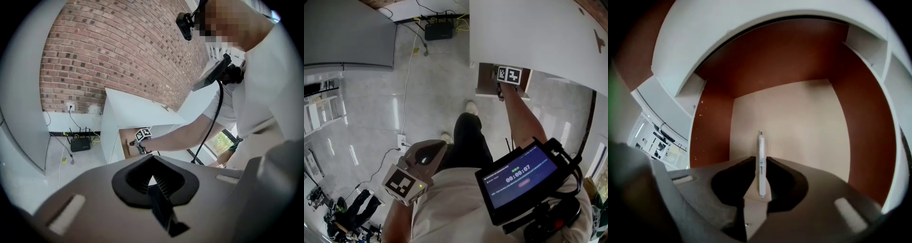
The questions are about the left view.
[request] What's the camera's distance to the brick wall near (x=118, y=57)? Measure in centimetres.
[reply] 57.3 cm.
[request] What's the depth to point (x=209, y=156)? Measure in centimetres.
[reply] 154.3 cm.
[request] Is it point (x=118, y=144) or point (x=185, y=155) that's farther from the camera?
[reply] Point (x=185, y=155).
[request] Which one is more distant from the lens: point (x=125, y=108) or point (x=205, y=144)?
[reply] Point (x=205, y=144).
[request] Range to point (x=106, y=164)? Measure in centimetres.
[reply] 73.4 cm.
[request] In three-dimensional space, how far apart are the brick wall near (x=118, y=57) and point (x=157, y=111)? Measure in centimetres.
[reply] 76.8 cm.
[request] For this image, determine the depth of point (x=157, y=111). Measure in centimetres.
[reply] 89.1 cm.
